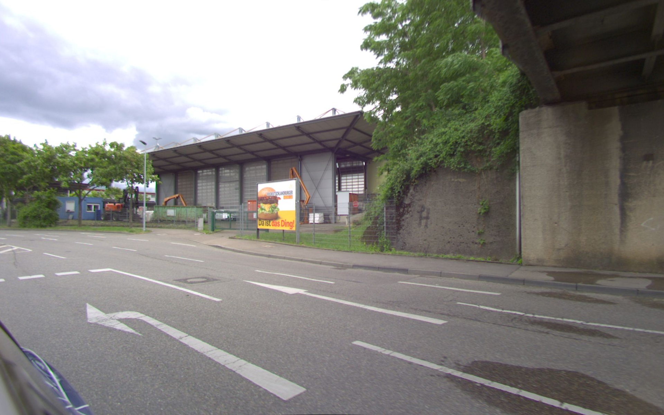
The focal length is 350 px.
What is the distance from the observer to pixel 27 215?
38.4m

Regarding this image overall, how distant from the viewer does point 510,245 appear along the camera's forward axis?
416 inches

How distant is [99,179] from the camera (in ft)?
114

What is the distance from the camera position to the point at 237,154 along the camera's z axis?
44.0 m

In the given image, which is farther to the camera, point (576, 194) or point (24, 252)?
point (24, 252)

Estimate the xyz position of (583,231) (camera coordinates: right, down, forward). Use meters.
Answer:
(6.73, 0.64, 9.03)

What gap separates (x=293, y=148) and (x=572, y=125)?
32.4 m

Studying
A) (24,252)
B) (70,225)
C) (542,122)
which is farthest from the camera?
(70,225)

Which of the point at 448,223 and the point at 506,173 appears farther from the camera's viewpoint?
the point at 448,223

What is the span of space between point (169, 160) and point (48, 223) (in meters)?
16.0

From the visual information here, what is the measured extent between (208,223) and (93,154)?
13.5 m

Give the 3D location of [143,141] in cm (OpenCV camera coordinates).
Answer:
(-1705, -584, 3213)

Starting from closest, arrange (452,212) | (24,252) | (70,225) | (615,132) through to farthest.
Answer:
(615,132), (452,212), (24,252), (70,225)

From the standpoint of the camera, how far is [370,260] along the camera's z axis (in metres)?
11.4

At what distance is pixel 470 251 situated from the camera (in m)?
11.3

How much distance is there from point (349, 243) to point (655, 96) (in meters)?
10.7

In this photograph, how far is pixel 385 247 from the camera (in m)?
13.8

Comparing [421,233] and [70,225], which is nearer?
[421,233]

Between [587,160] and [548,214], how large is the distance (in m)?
1.63

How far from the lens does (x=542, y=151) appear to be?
9653 mm

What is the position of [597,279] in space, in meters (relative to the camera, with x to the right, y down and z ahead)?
(5.80, 1.53, 7.40)

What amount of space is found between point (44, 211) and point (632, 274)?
48265 mm

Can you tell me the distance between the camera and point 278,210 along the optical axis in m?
18.8
